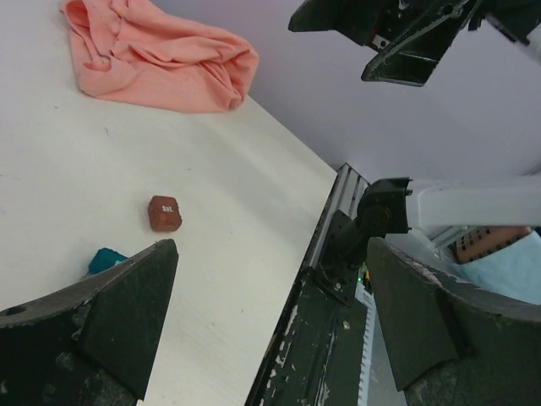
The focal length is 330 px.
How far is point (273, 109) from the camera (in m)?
0.774
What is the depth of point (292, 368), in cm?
35.6
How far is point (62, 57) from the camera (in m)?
0.442
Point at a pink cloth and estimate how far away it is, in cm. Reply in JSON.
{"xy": [141, 55], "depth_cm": 49.4}
